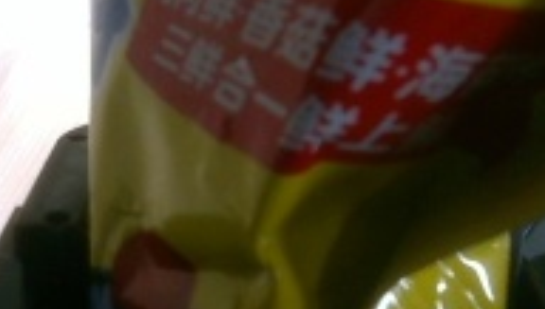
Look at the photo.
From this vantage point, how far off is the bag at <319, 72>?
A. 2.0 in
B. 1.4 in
A.
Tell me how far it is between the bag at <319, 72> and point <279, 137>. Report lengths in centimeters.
0.7 cm
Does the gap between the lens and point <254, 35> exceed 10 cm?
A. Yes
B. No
B.
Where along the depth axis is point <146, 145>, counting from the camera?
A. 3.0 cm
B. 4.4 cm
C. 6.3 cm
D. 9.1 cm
C.
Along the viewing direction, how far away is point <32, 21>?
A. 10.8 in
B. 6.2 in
A.
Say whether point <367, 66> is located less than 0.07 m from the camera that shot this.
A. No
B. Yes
B.
